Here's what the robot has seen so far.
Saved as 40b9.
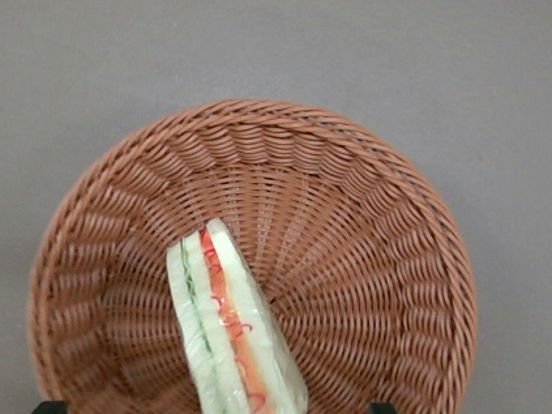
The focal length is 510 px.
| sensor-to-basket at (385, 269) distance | 0.367 m |
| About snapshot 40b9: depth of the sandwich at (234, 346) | 0.278 m |
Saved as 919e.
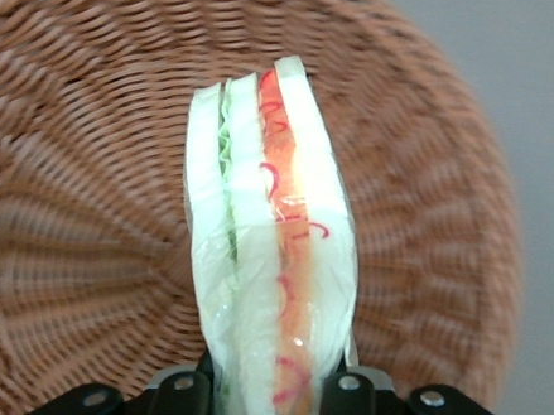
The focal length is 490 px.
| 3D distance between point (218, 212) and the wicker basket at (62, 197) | 0.141 m |
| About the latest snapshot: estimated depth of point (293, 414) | 0.123 m |
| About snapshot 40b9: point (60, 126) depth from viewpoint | 0.368 m |
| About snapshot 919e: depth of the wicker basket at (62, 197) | 0.251 m |
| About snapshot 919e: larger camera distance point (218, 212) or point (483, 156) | Point (483, 156) |
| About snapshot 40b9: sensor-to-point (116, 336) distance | 0.362 m |
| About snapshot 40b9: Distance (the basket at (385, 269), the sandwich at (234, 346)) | 0.139 m |
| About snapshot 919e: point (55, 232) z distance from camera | 0.252 m |
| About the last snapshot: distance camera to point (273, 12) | 0.218 m |
